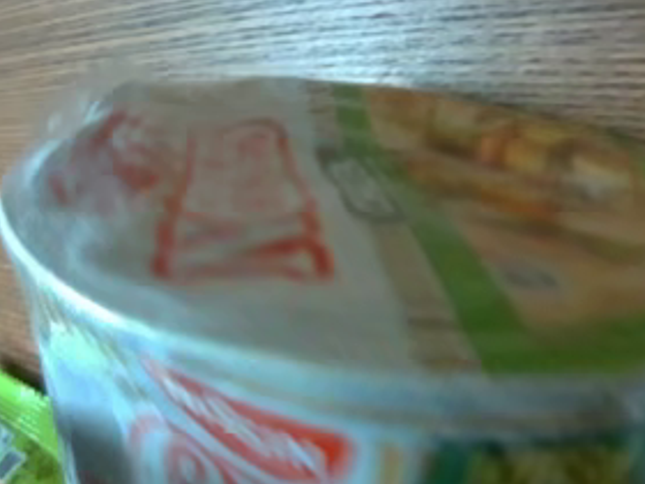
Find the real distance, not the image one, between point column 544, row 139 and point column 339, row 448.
7.2 cm
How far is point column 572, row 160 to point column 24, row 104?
18.6 cm
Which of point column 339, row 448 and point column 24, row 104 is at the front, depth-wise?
point column 339, row 448
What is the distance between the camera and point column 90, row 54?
21.4 cm
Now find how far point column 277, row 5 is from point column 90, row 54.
7.3 cm
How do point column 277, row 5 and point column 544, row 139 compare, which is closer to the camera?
point column 544, row 139
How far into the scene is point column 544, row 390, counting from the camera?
7.0 cm
